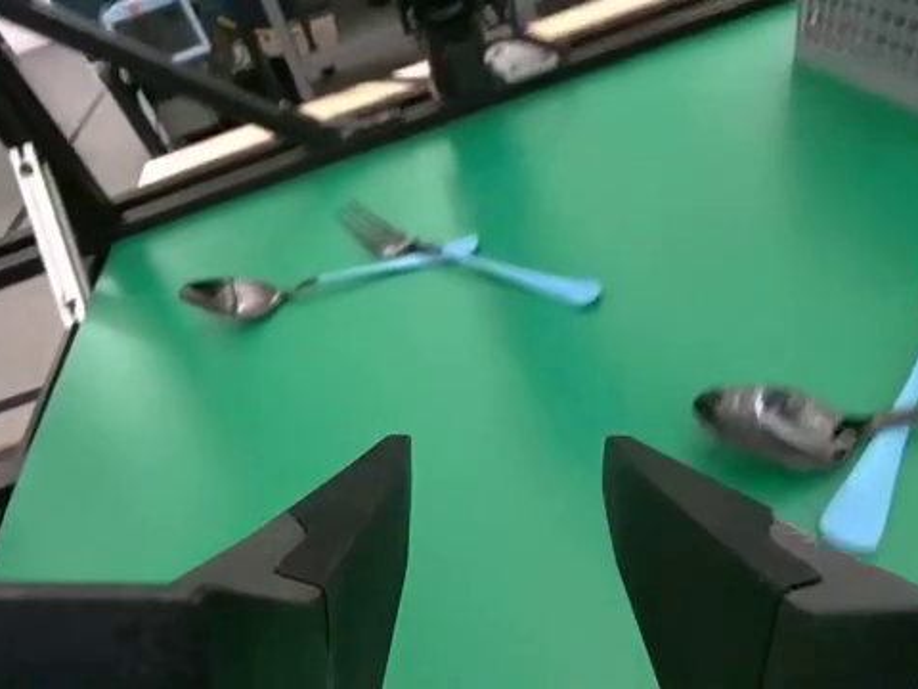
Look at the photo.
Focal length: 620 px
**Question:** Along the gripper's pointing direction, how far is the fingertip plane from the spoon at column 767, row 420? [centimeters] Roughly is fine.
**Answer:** 12 centimeters in the pointing direction.

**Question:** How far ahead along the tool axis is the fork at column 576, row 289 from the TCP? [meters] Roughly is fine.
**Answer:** The fork at column 576, row 289: 0.24 meters.

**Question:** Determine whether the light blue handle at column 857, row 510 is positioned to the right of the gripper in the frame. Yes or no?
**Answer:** yes

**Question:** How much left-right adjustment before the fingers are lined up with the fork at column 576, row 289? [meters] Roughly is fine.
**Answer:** It's 0.06 meters right.

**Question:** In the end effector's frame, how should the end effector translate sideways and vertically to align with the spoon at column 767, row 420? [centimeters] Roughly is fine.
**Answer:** It's 11 centimeters right and 5 centimeters down in the gripper's frame.

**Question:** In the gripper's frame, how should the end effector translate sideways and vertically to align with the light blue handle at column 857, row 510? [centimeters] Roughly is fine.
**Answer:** Go 14 centimeters right and 8 centimeters down.

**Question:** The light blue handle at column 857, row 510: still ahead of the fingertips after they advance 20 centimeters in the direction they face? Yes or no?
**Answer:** no

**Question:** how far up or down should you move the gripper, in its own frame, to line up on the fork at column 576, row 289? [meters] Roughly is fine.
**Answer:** The gripper's vertical error to the fork at column 576, row 289, expressed in its own frame, is 0.04 meters down.

